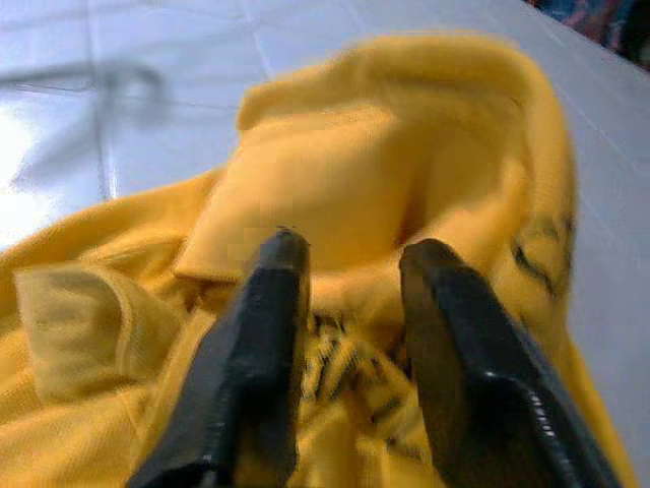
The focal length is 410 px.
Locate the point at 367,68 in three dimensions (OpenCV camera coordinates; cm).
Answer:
(1.5, -5.8, 13.7)

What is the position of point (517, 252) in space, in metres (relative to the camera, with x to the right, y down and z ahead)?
(0.046, 0.003, 0.096)

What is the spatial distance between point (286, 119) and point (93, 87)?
131mm

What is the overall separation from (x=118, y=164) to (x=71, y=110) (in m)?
0.044

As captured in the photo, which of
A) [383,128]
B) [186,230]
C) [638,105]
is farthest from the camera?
[638,105]

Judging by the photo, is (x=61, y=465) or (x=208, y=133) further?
(x=208, y=133)

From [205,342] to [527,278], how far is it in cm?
7.1

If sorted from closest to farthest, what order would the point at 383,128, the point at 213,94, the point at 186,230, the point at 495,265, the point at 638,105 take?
1. the point at 495,265
2. the point at 383,128
3. the point at 186,230
4. the point at 213,94
5. the point at 638,105

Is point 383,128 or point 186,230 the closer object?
point 383,128

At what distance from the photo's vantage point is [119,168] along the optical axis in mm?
200

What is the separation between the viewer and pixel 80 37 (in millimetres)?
247

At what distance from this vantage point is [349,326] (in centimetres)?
11.0

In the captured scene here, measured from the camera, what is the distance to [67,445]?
0.378 ft

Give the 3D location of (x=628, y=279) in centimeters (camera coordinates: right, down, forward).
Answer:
(19.9, 2.4, 26.6)

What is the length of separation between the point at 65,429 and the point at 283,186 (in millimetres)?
98

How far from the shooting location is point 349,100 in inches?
5.81

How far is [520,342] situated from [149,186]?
182 millimetres

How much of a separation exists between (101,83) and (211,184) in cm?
9.2

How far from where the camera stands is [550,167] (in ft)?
0.326

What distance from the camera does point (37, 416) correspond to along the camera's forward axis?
12.0 cm

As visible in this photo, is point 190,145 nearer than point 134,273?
No

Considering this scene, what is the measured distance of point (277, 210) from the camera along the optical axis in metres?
0.145

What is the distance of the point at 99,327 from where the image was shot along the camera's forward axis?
0.125 metres
